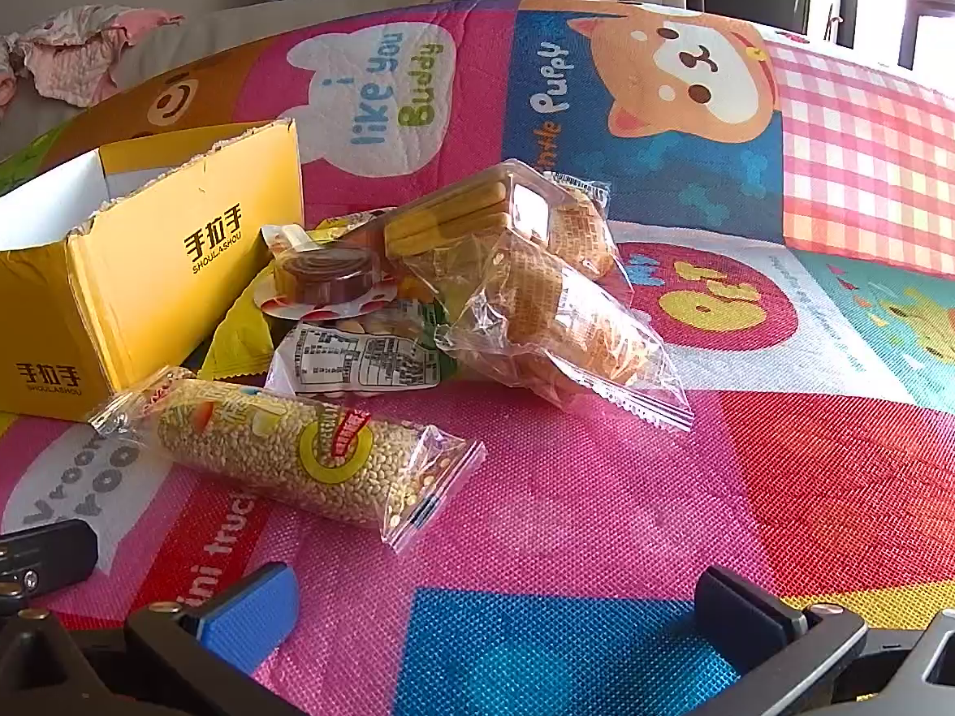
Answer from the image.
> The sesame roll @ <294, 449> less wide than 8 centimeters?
yes
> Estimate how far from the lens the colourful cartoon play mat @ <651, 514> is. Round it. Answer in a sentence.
The estimated depth of the colourful cartoon play mat @ <651, 514> from the camera is 18 centimeters.
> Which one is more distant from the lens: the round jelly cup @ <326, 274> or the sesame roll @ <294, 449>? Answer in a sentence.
Given the round jelly cup @ <326, 274> and the sesame roll @ <294, 449>, the farther one from the lens is the round jelly cup.
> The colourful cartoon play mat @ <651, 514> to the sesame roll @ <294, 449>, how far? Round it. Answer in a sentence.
Taking depth into account, the colourful cartoon play mat @ <651, 514> and the sesame roll @ <294, 449> are 11 centimeters apart.
